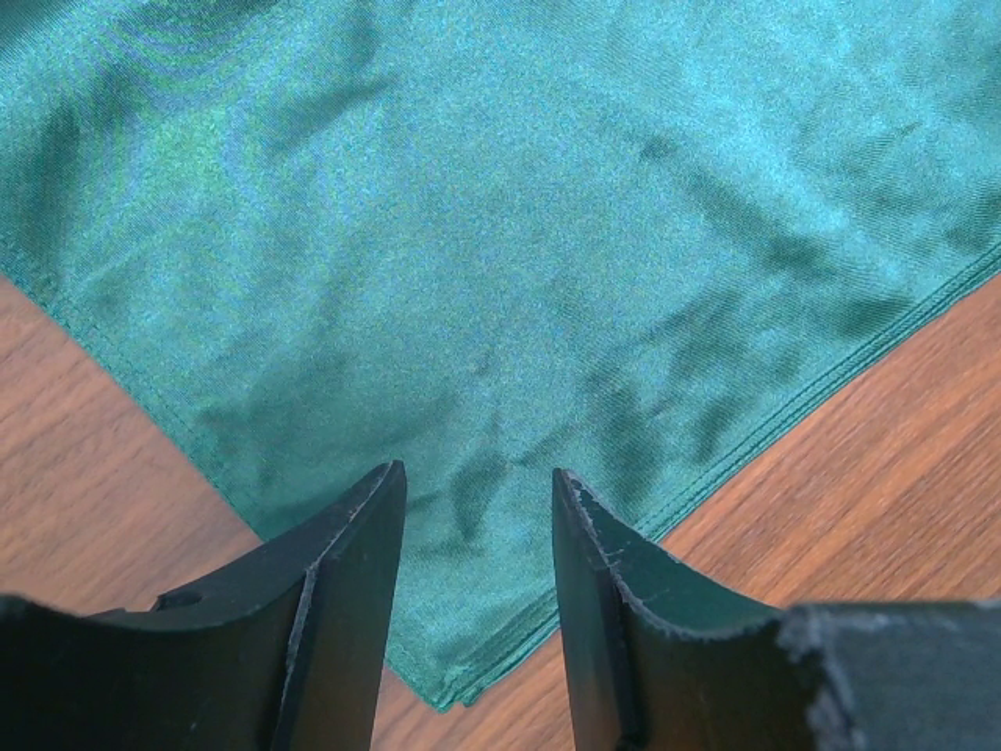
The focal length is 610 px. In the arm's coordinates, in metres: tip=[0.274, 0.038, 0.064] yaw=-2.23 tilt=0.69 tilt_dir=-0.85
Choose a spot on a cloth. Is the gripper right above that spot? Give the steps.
Cloth: at (485, 243)
Where the gripper would land: (458, 428)
Offset right in the picture ~ 0.010 m
Offset up in the picture ~ 0.059 m
Picture right, in the arm's axes = (cos(yaw), sin(yaw)) = (cos(-2.23), sin(-2.23)) = (-0.612, -0.790)
Picture up, in the arm's axes = (-sin(yaw), cos(yaw)) = (0.790, -0.612)
Move = offset right * picture right + offset up * picture up = 0.010 * (-0.612, -0.790) + 0.059 * (0.790, -0.612) = (0.040, -0.044) m
Target = tip + move = (0.274, 0.038) + (0.040, -0.044) = (0.314, -0.006) m
Length of the move = sqrt(0.040**2 + (-0.044)**2) = 0.059 m
Lined up (within 0.02 m)? 0.059 >= 0.02, so no
